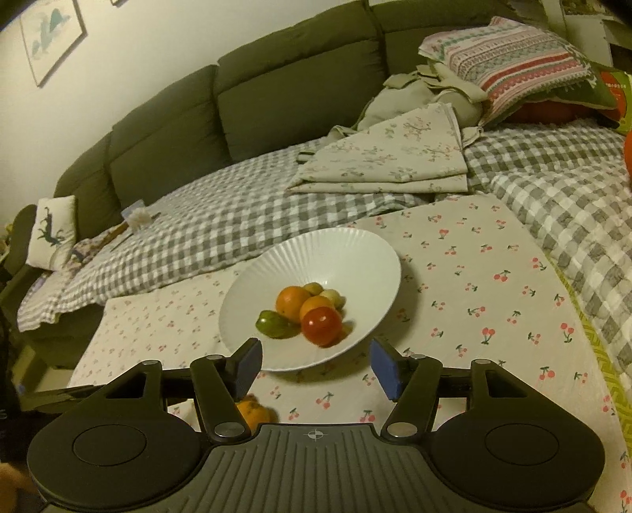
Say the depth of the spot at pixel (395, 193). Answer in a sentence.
In this image, the depth of the spot at pixel (395, 193) is roughly 0.428 m.
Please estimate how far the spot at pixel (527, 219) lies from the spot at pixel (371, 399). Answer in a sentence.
The direct distance between the spot at pixel (527, 219) and the spot at pixel (371, 399) works out to 0.268 m.
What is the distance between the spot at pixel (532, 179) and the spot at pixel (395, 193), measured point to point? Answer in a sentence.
A string stretched from the spot at pixel (532, 179) to the spot at pixel (395, 193) would measure 0.208 m.
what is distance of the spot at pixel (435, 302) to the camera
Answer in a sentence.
The distance between the camera and the spot at pixel (435, 302) comes out to 0.285 m.
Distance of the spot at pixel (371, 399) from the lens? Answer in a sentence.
Along the camera's viewing axis, the spot at pixel (371, 399) is 0.234 m out.
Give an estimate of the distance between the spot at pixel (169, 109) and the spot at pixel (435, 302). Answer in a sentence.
The straight-line distance between the spot at pixel (169, 109) and the spot at pixel (435, 302) is 1.141 m.
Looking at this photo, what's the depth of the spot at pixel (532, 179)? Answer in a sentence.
The range from the camera to the spot at pixel (532, 179) is 0.297 m.
